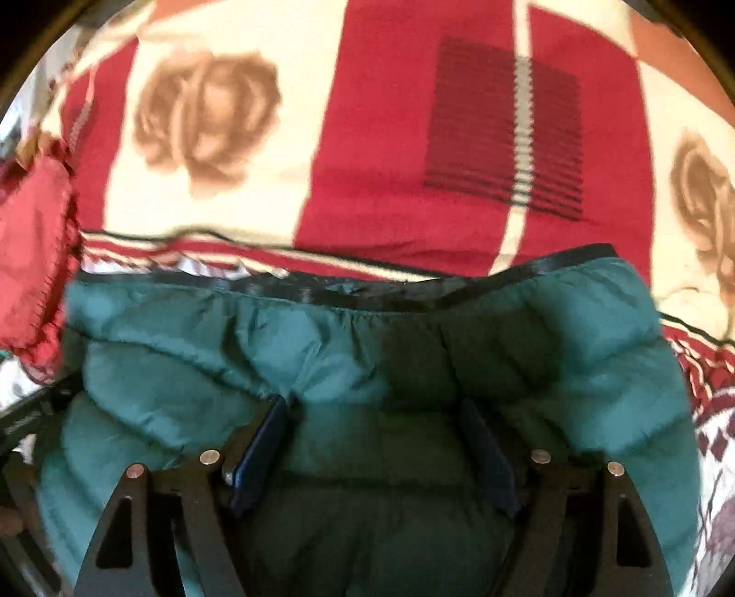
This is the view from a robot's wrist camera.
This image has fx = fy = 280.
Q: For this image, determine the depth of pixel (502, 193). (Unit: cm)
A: 15.9 centimetres, roughly.
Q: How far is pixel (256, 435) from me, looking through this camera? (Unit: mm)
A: It's 80 millimetres away.
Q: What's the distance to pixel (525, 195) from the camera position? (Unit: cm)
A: Depth: 15.6 centimetres.
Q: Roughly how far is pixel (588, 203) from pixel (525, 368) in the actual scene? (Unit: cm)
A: Approximately 15.0 centimetres.
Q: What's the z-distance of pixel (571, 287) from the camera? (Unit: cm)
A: About 10.2 centimetres from the camera.
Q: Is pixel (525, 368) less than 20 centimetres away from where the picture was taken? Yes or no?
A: yes
